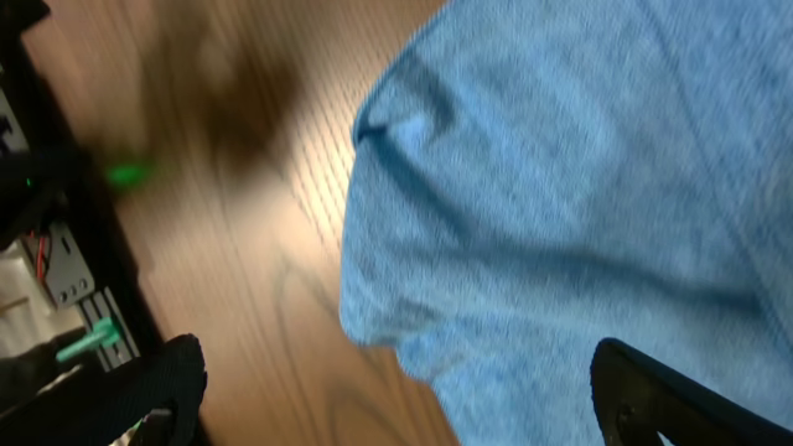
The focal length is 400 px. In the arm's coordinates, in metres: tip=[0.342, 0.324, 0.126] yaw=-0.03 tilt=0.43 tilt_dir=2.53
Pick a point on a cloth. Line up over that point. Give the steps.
Cloth: pixel (568, 221)
Spot straight below the gripper: (483, 239)
Offset right in the picture ≈ 0.042 m
Offset up in the picture ≈ 0.013 m
Picture right, in the arm's axes = (cos(yaw), sin(yaw)) = (cos(-0.03), sin(-0.03)) = (1.000, -0.030)
Picture up, in the arm's axes = (-sin(yaw), cos(yaw)) = (0.030, 1.000)
Move = offset right × picture right + offset up × picture up = 0.042 × (1.000, -0.030) + 0.013 × (0.030, 1.000) = (0.042, 0.012) m
Target = tip + move = (0.342, 0.324) + (0.042, 0.012) = (0.384, 0.336) m
Length of the move = √(0.042² + 0.012²) = 0.044 m
Lined up to begin with (within 0.02 m)? 0.044 ≥ 0.02, so no
